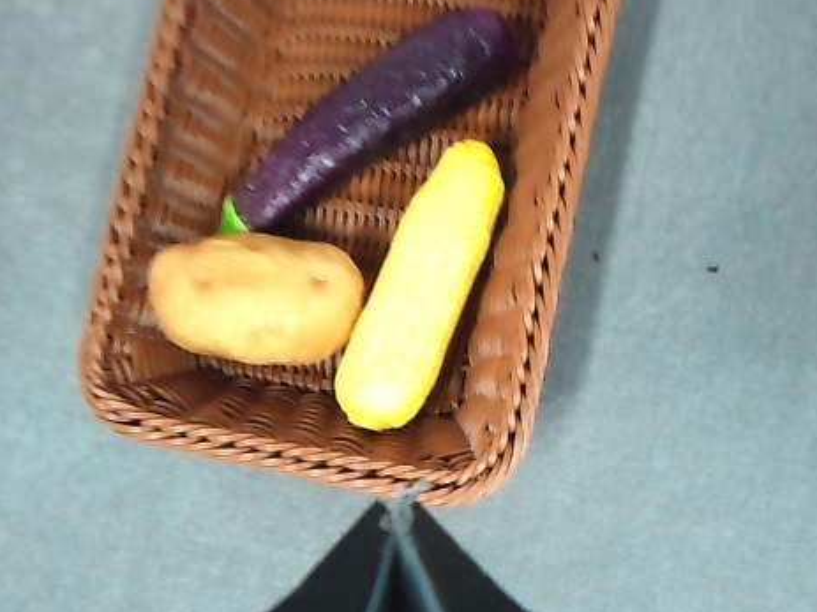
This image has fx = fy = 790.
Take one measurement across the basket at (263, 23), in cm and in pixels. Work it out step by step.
Real size ≈ 19.1 cm
Edges: (127, 143), (570, 233)
Size in the image = √((570 − 127)² + (233 − 143)²) = 452 px
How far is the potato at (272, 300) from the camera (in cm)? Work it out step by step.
Real size ≈ 8.9 cm
Edges: (148, 282), (357, 313)
Size in the image = √((357 − 148)² + (313 − 282)²) = 211 px
Distance from the camera = focal length × real size / size in the image = 790 × 8.9 / 211 = 33.3 cm
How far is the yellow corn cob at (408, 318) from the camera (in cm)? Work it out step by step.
Real size ≈ 13.4 cm
Edges: (366, 428), (478, 142)
Size in the image = √((478 − 366)² + (428 − 142)²) = 307 px
Distance from the camera = focal length × real size / size in the image = 790 × 13.4 / 307 = 34.5 cm
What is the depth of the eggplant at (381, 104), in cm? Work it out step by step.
Real size ≈ 15.0 cm
Edges: (223, 207), (507, 24)
Size in the image = √((507 − 223)² + (207 − 24)²) = 338 px
Distance from the camera = focal length × real size / size in the image = 790 × 15.0 / 338 = 35.1 cm
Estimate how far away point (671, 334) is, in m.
0.371
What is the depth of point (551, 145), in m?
0.330
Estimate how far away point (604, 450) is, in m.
0.370
